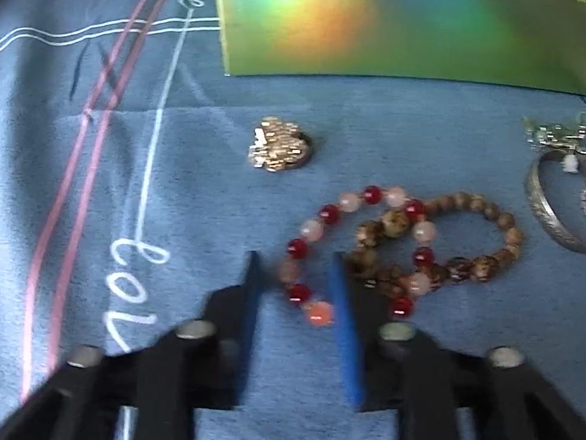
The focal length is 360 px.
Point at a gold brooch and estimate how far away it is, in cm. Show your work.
Pixel: (280, 144)
Endpoints: (254, 139), (311, 155)
Size in pixels = √((311 - 254)² + (155 - 139)²) = 59 px
Actual size ≈ 2.6 cm
Depth = focal length × actual size / size in pixels = 360 × 2.6 / 59 = 15.9 cm
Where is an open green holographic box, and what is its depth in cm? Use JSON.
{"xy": [412, 26], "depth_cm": 16.8}
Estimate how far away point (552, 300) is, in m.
0.119
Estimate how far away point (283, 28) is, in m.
0.170
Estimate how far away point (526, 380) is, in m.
0.055
